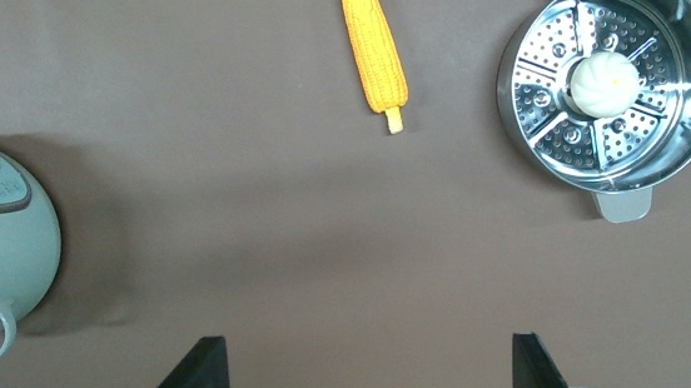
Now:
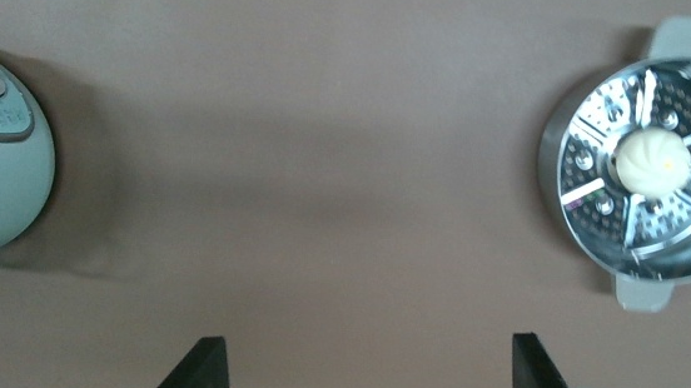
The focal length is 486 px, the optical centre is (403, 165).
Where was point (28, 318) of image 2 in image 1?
[68, 378]
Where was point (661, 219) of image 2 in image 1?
[628, 135]
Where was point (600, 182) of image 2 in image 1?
[562, 115]
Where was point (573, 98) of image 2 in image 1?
[514, 44]
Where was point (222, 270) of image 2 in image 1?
[236, 287]
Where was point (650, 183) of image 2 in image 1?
[606, 103]
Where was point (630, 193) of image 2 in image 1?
[592, 118]
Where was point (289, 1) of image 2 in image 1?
[236, 23]
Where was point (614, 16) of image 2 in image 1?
out of view
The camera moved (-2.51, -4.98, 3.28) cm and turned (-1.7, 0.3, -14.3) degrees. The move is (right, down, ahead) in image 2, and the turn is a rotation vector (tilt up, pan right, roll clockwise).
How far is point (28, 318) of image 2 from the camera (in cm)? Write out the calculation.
Match in image 1: (68, 378)
Lens distortion: small
With the camera's turn undone = (68, 378) rotated by (1.7, -0.3, 14.3) degrees = (27, 273)
Parallax in y = 273 - 318 = -45 px
Pixels from centre = 273 - 165 = 108 px
Depth = (focal length × move down - pixels from centre × move ahead) / parallax = (486 × (-4.98) - 108 × 3.28) / (-45) = (-2420.28 - 354.24) / (-45) = -2774.52 / (-45) = 61.7 cm
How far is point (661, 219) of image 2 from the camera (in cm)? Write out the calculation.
Match in image 1: (628, 135)
Lens distortion: small
With the camera's turn undone = (628, 135) rotated by (1.7, -0.3, 14.3) degrees = (627, 177)
Parallax in y = 177 - 219 = -42 px
Pixels from centre = 177 - 165 = 12 px
Depth = (focal length × move down - pixels from centre × move ahead) / parallax = (486 × (-4.98) - 12 × 3.28) / (-42) = (-2420.28 - 39.36) / (-42) = -2459.64 / (-42) = 58.6 cm
